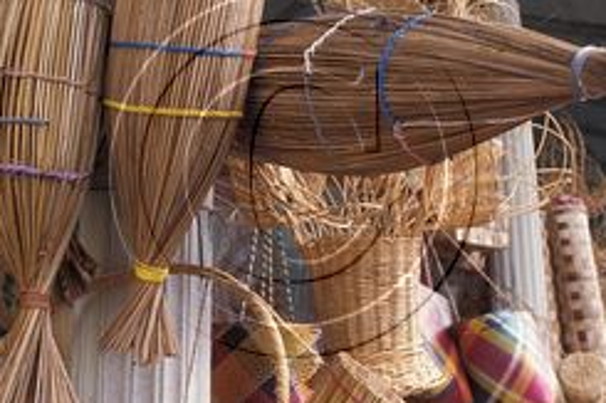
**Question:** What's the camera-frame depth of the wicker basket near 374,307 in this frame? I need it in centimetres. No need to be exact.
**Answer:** 143 centimetres.

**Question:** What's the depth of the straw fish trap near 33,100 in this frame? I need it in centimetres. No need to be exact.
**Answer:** 96 centimetres.

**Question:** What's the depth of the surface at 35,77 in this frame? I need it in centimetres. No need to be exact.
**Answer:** 96 centimetres.

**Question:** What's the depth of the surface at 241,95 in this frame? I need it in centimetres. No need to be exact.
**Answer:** 101 centimetres.

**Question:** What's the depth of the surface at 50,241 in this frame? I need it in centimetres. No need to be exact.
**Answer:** 98 centimetres.

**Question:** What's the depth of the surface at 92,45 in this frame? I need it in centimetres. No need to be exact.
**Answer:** 100 centimetres.

